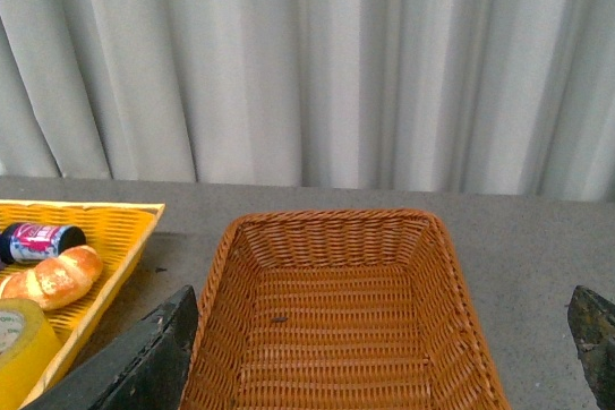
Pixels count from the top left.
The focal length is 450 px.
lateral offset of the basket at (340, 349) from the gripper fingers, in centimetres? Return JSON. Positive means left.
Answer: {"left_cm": 0.6}
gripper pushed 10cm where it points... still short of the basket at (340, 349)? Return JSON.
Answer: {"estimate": true}
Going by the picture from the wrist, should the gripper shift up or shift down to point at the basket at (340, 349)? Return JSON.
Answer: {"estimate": "down"}
